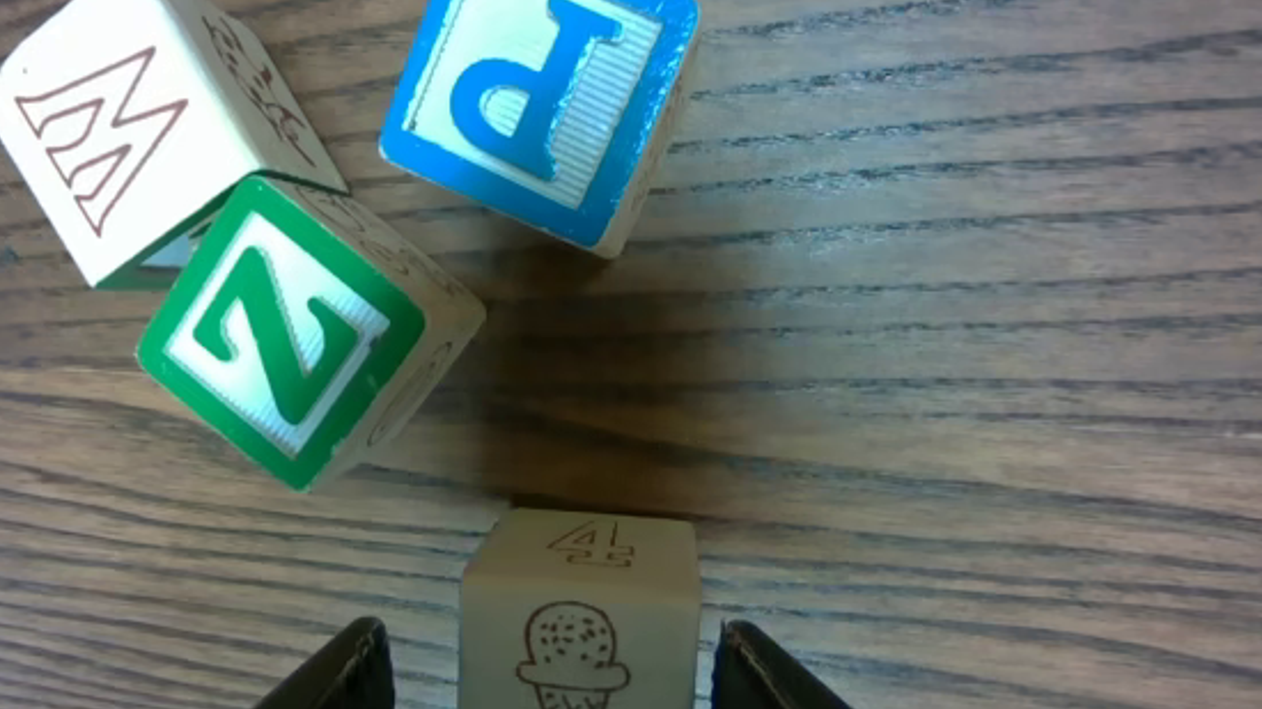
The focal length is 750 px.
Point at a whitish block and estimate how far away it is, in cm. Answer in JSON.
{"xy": [579, 629], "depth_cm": 9.2}
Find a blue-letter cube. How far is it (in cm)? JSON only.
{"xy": [538, 97], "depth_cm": 8.4}
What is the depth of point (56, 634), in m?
0.141
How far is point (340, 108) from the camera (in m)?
0.119
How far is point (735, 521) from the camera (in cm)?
11.7
